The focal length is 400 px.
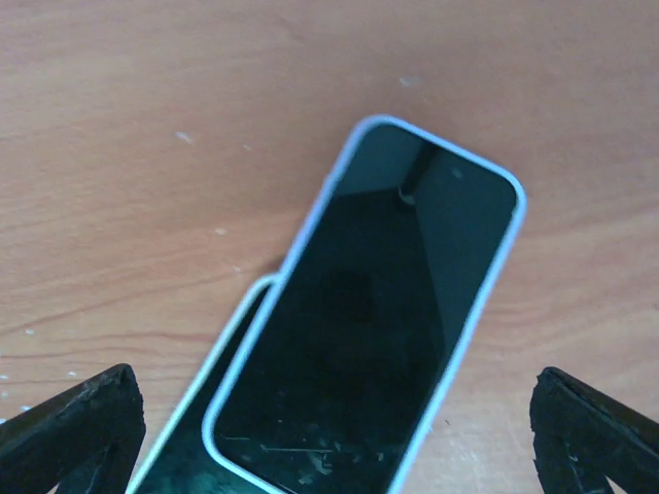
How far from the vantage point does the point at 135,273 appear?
0.186m

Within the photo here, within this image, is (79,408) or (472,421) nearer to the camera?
(79,408)

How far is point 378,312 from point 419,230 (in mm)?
36

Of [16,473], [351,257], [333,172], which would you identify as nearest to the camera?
[16,473]

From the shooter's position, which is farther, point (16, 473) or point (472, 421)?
point (472, 421)

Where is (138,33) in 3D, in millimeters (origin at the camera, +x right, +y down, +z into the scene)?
(-88, -98, 184)

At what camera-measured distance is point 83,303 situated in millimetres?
188

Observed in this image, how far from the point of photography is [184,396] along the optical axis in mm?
184

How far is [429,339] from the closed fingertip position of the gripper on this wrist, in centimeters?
6.7

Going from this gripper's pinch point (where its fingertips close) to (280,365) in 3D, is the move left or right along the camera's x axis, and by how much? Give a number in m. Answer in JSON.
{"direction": "left", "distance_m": 0.020}

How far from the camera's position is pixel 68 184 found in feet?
0.616

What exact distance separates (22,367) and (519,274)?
0.235m

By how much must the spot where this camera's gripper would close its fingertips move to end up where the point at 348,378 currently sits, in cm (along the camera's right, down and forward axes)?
(0.6, 1.7, 5.5)

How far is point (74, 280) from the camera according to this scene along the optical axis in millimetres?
188

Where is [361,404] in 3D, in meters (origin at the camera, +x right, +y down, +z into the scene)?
(0.012, 0.060, 0.150)

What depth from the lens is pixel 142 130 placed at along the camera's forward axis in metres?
0.184

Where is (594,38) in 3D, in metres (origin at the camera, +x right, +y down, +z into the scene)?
(0.112, -0.087, 0.168)

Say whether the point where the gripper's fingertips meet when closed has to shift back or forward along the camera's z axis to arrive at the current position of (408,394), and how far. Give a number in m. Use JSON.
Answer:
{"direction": "forward", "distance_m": 0.054}

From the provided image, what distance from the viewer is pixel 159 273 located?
185mm

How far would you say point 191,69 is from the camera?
0.598ft

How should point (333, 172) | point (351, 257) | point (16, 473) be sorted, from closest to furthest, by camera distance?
point (16, 473) < point (351, 257) < point (333, 172)

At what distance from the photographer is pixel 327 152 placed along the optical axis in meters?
0.178

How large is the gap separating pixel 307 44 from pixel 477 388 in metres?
0.169

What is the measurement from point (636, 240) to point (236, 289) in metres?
0.174

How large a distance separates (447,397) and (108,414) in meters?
0.139

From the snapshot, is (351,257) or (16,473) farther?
(351,257)

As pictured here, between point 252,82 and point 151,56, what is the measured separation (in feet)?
0.162
